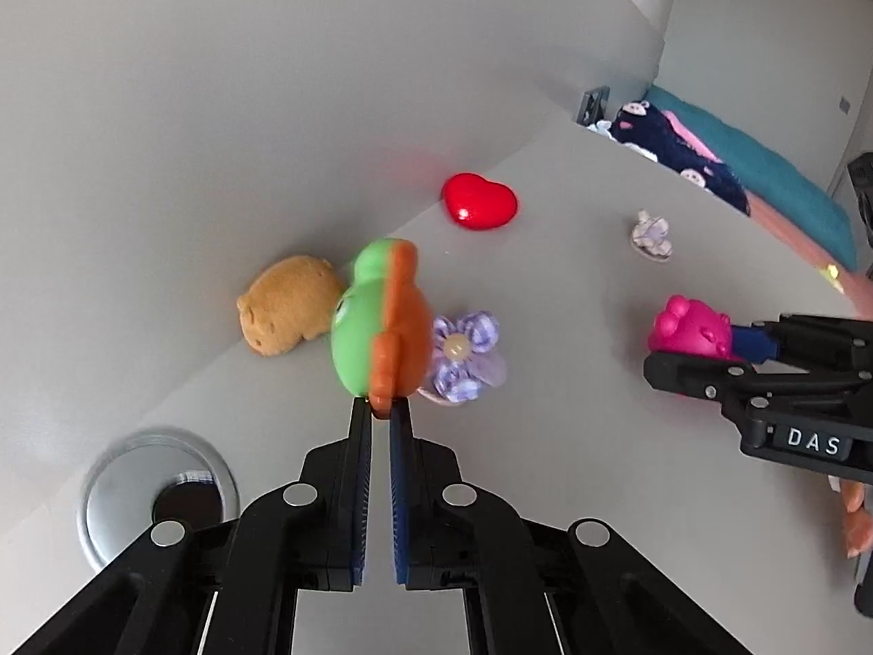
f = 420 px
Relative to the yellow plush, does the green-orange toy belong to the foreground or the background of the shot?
the foreground

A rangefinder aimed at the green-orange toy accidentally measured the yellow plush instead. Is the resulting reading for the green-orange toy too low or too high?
too high

